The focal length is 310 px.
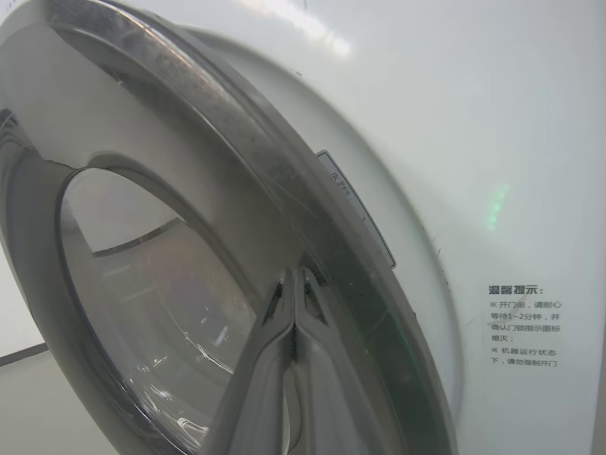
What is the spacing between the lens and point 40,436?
2.670 ft

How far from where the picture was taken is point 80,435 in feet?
2.534

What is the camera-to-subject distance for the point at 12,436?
0.840 m

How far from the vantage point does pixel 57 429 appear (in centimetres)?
82.4

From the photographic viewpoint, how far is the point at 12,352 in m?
1.309

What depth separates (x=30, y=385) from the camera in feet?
3.602
